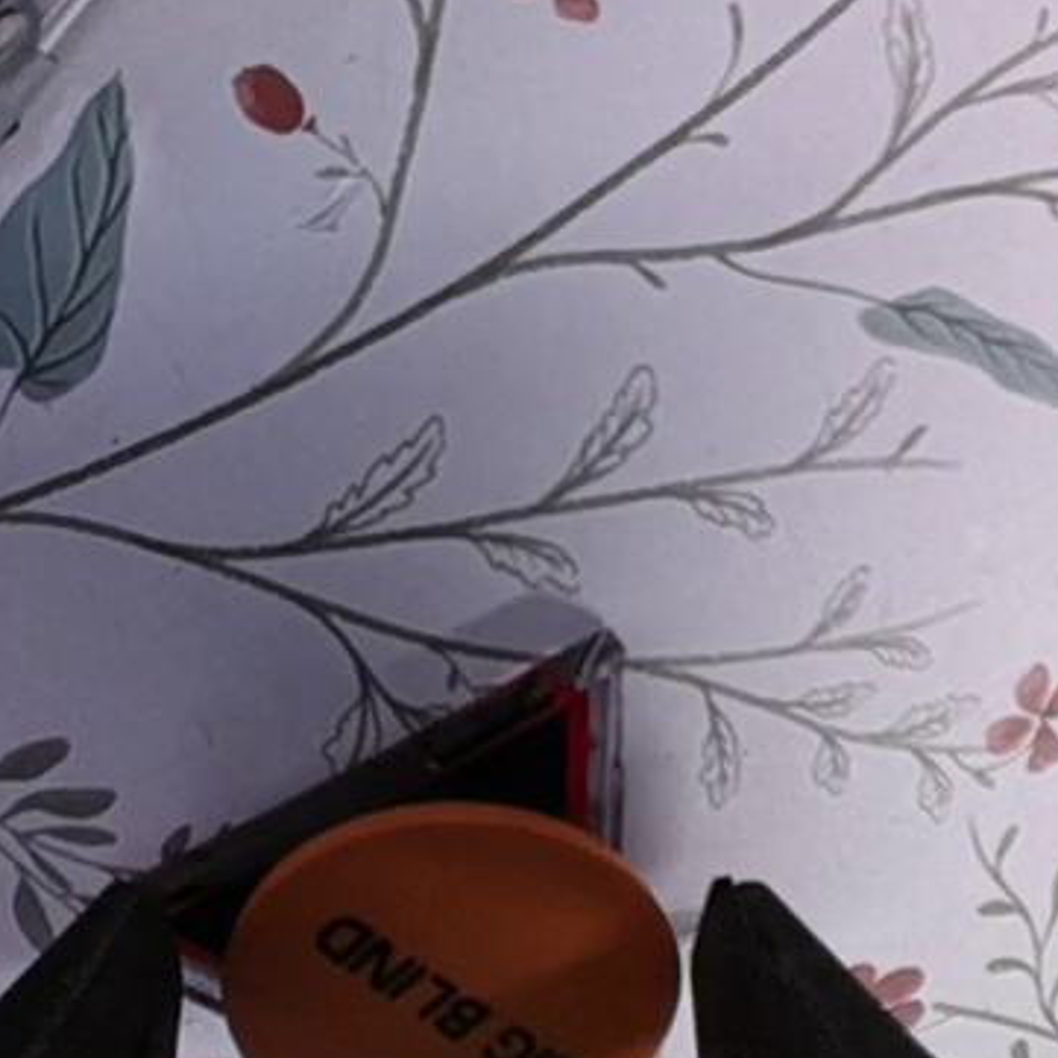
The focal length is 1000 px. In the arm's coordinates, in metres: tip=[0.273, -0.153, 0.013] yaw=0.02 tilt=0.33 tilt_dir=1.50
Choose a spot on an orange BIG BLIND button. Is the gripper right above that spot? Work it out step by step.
Orange BIG BLIND button: pixel (452, 974)
Spot straight below the gripper: (437, 931)
Error right in the image ≈ 0.001 m
Error up in the image ≈ -0.004 m
Image right, in the arm's axes = (cos(yaw), sin(yaw)) = (cos(0.02), sin(0.02)) = (1.000, 0.020)
Image up, in the arm's axes = (-sin(yaw), cos(yaw)) = (-0.020, 1.000)
Move = error right * image right + error up * image up = 0.001 * (1.000, 0.020) + (-0.004) * (-0.020, 1.000) = (0.001, -0.004) m
New position = tip + move = (0.273, -0.153) + (0.001, -0.004) = (0.274, -0.157) m
Distance to move = sqrt(0.001^2 + (-0.004)^2) = 0.004 m
Lined up (within 0.02 m)? 0.004 < 0.02, so yes
